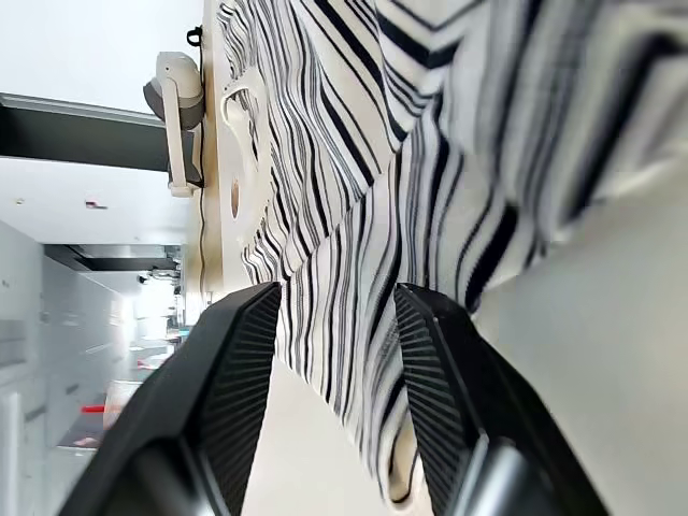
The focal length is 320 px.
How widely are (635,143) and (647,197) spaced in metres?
0.013

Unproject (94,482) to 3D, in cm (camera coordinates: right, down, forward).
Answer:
(-3.5, 2.8, 4.4)

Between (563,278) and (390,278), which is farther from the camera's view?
(390,278)

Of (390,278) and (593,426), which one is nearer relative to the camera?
(593,426)

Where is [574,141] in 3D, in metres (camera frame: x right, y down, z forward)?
(0.053, -0.032, 0.077)

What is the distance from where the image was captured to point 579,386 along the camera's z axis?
73 millimetres

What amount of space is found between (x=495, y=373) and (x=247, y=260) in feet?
0.923

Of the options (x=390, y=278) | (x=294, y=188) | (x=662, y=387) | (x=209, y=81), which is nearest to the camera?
(x=662, y=387)

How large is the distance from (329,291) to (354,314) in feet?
0.084

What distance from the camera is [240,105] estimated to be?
305 mm

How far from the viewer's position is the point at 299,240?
0.639ft

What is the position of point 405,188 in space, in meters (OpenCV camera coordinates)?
(0.018, -0.028, 0.104)

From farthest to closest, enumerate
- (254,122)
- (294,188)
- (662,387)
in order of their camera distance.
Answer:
(254,122) → (294,188) → (662,387)

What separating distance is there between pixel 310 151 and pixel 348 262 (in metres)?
0.068

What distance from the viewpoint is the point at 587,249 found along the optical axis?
71 millimetres

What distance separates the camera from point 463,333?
0.070 meters

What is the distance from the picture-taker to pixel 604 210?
69mm

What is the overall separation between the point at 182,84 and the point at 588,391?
2.539 feet

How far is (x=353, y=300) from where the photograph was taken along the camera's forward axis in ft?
0.442

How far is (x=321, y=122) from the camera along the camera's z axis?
0.148 meters

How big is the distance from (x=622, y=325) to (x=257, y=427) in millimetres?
83

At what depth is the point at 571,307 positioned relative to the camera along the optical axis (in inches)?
2.89

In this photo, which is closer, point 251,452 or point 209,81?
point 251,452
